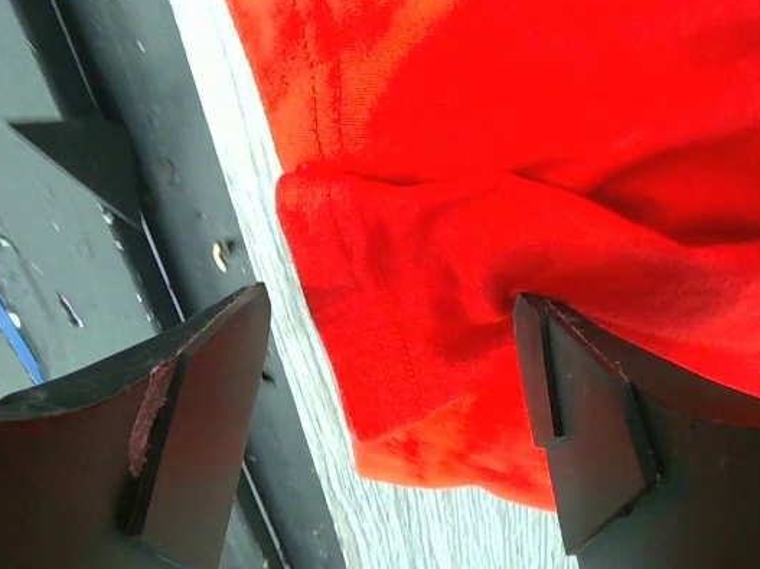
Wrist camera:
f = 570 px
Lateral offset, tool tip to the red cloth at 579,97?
4.0 centimetres to the right

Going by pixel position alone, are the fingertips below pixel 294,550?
no

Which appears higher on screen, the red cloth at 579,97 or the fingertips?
the red cloth at 579,97

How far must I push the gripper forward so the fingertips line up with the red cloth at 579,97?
1.6 centimetres

